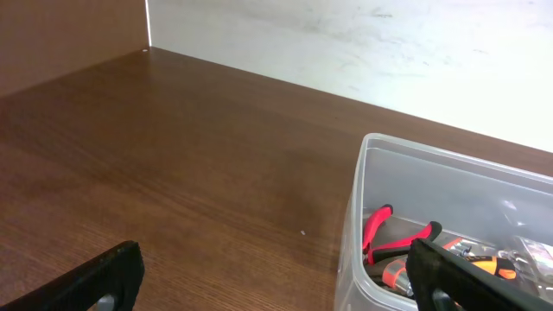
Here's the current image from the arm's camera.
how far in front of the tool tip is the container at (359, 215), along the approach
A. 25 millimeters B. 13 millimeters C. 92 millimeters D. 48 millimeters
C.
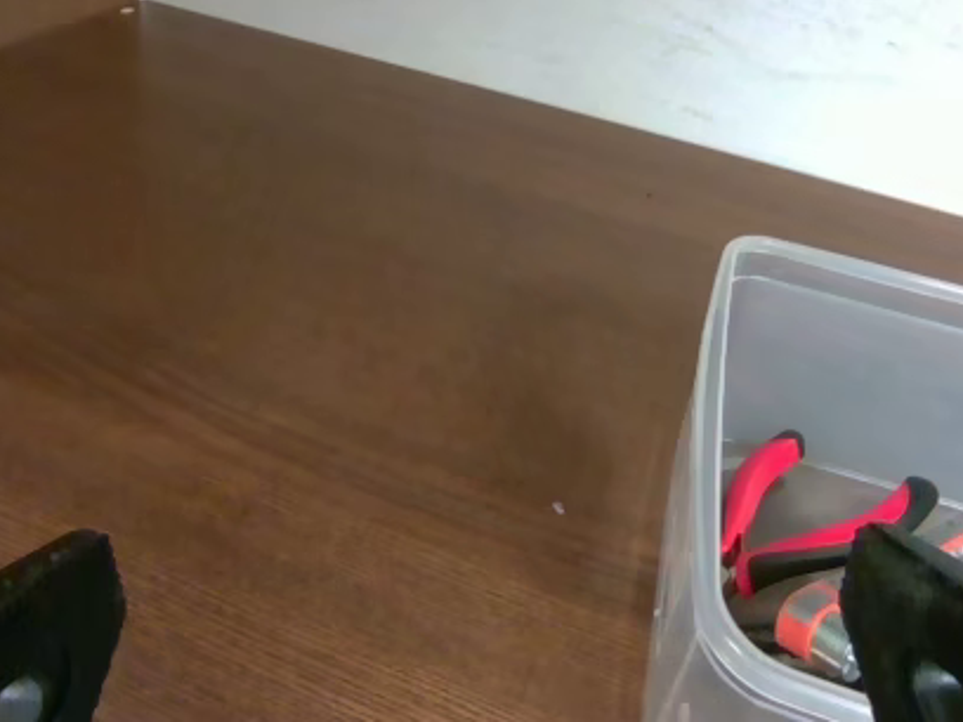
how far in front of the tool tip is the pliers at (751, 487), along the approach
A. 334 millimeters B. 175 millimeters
B.
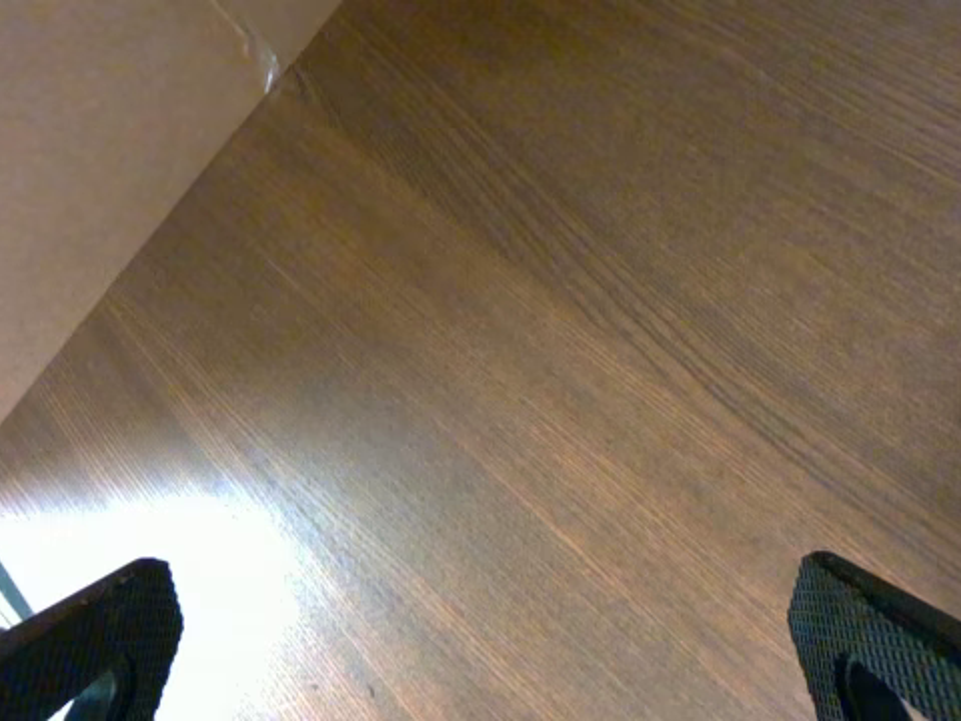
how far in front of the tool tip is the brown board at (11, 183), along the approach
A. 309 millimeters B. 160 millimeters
A.
